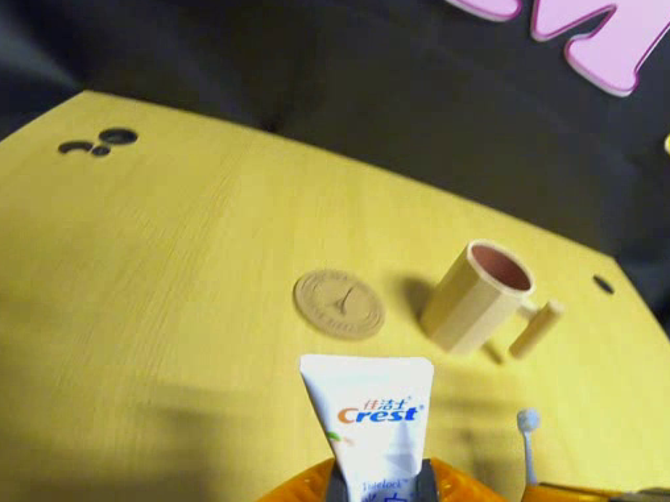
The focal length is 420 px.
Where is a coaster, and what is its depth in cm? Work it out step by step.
Location: (339, 306)
Edges: (296, 283), (382, 326)
Apparent span = √((382 − 296)² + (326 − 283)²) = 96 px
Physical span ≈ 9.5 cm
Distance = focal length × physical span ÷ apparent span = 420 × 9.5 ÷ 96 = 41.6 cm
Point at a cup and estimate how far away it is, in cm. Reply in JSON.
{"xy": [479, 297], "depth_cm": 37.7}
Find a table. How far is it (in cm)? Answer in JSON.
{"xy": [73, 323], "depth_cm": 24.9}
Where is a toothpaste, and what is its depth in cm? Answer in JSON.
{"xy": [375, 481], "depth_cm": 12.2}
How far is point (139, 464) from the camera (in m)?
0.205
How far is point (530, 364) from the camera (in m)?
0.463
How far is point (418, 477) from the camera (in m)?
0.125
